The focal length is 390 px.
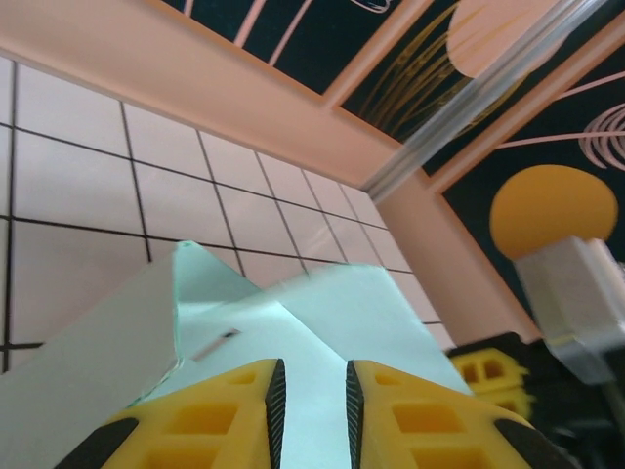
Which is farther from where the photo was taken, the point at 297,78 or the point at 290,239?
the point at 297,78

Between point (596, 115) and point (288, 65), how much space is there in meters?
0.489

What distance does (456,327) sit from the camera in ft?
2.247

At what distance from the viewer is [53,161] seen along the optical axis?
331mm

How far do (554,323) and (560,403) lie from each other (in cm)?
6.0

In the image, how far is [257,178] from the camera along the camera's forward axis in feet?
1.780

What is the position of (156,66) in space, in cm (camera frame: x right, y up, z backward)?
(-18.8, 20.8, -46.9)

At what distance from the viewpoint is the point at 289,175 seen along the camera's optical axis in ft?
2.017

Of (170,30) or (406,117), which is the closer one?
(170,30)

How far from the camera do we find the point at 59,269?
278 millimetres

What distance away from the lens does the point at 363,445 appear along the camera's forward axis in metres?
0.072

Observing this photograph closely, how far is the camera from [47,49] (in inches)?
16.06

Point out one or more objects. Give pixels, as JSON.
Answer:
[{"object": "raised blue panel", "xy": [322, 313]}]

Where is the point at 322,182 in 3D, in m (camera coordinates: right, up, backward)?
(0.021, 0.096, -0.684)

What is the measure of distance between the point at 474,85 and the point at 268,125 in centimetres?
40.1

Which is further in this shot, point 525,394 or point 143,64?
point 143,64

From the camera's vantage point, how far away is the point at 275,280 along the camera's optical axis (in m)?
0.433

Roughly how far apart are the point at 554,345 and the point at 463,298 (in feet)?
1.986
